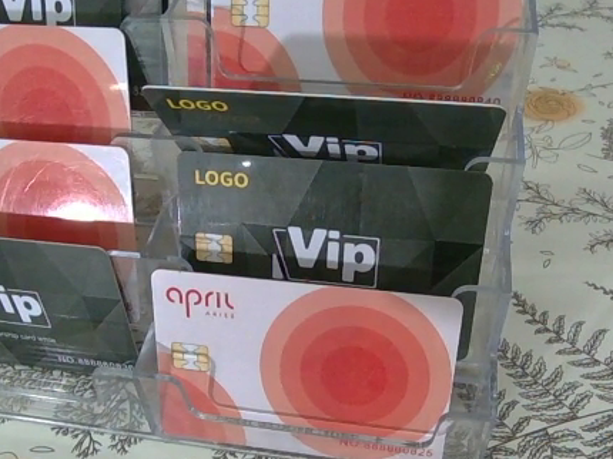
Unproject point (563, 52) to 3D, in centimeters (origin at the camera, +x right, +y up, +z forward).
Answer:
(14.8, 10.2, 32.1)

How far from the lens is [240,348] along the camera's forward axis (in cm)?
15.7

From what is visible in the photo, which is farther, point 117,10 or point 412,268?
point 117,10

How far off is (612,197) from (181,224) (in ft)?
0.60

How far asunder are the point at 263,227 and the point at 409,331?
0.05 metres

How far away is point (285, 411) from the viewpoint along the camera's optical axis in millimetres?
159

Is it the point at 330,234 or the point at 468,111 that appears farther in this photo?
the point at 330,234

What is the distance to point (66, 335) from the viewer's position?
6.93 inches

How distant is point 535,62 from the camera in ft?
1.03

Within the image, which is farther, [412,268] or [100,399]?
[100,399]

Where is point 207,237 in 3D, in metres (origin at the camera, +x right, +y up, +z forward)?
(-0.028, -0.002, 0.161)

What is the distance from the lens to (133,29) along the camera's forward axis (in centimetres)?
16.6

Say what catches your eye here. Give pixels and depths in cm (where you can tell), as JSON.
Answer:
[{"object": "credit cards", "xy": [325, 359], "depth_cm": 15.2}, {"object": "clear tiered rack", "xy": [505, 215]}]

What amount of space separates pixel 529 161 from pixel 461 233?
129 mm

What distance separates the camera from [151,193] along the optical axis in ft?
0.54

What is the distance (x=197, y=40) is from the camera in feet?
0.55

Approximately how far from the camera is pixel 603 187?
0.784ft

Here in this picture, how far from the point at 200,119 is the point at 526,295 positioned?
0.436 feet
